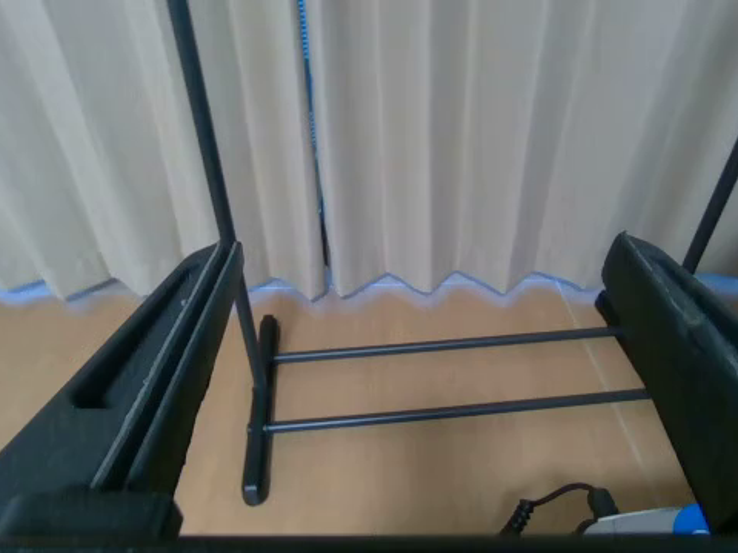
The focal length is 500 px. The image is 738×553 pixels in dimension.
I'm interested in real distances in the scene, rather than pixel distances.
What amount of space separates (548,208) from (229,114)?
2.183 feet

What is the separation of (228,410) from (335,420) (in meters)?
0.218

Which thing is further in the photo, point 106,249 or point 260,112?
point 106,249

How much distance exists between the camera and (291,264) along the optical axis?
114.5cm

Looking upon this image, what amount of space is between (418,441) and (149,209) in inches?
28.14

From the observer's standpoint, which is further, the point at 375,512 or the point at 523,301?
the point at 523,301

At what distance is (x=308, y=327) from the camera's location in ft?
3.695

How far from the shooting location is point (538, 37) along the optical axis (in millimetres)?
809

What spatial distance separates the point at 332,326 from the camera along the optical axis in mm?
1126

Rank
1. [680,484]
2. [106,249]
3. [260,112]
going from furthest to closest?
[106,249] → [260,112] → [680,484]

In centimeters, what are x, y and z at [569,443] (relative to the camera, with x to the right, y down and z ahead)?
(35.0, 29.0, 87.2)

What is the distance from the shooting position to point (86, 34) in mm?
835

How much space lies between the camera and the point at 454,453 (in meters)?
0.872

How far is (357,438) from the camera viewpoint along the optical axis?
2.975 feet

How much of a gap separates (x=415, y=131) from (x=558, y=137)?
0.913 feet

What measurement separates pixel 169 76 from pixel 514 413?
840 millimetres

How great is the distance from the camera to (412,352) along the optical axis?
3.427 feet

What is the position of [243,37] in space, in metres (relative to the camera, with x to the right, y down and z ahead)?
(-0.210, -0.404, 0.863)

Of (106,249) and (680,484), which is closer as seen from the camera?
(680,484)

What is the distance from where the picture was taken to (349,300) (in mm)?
1184

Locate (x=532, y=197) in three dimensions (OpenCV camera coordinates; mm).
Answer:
(332, -161, 1018)

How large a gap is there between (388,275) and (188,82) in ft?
2.272

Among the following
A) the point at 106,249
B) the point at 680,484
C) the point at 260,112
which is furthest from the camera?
the point at 106,249
